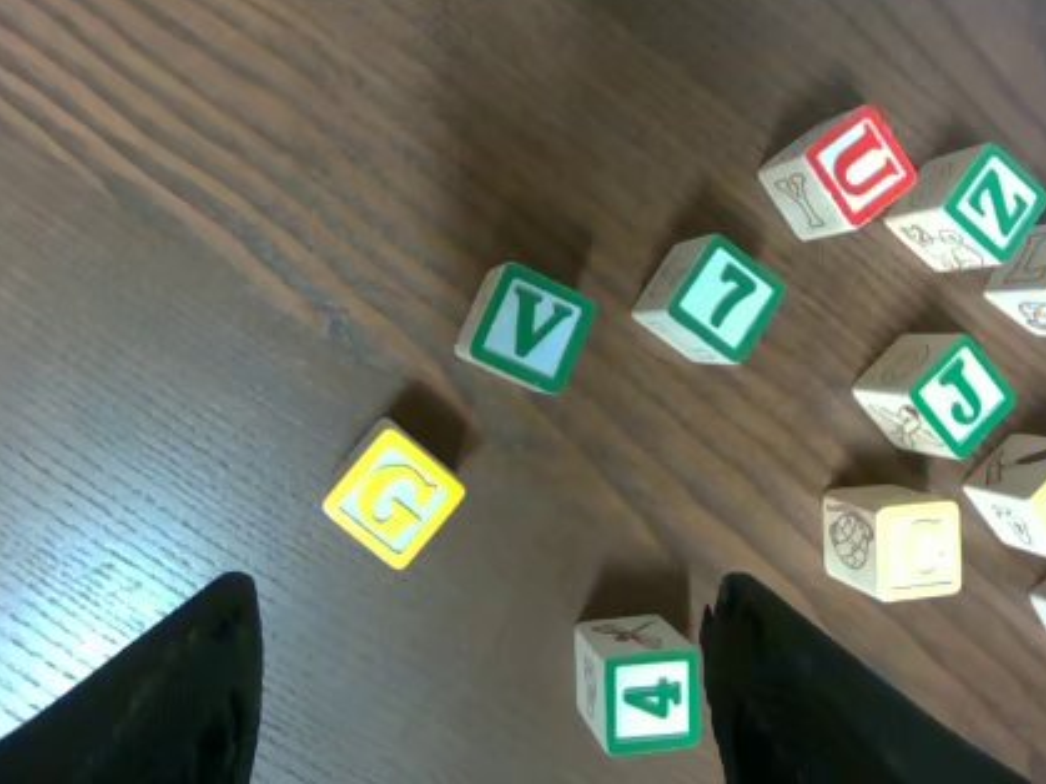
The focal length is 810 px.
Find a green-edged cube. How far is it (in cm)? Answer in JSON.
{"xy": [712, 295], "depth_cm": 24.5}
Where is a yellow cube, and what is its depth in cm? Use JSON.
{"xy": [398, 495], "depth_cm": 22.9}
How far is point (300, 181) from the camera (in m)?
0.25
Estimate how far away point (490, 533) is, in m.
0.26
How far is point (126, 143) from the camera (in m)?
0.25
